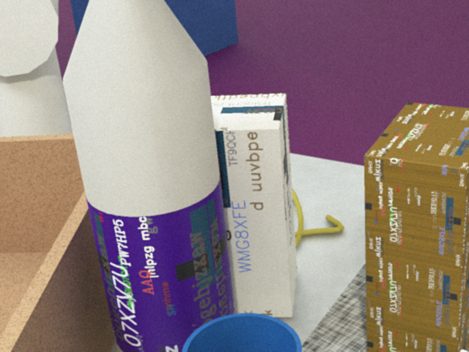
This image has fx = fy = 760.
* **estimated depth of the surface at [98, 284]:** 566 millimetres.
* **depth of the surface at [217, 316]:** 512 millimetres.
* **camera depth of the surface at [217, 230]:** 492 millimetres.
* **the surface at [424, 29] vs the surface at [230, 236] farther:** The surface at [424, 29].
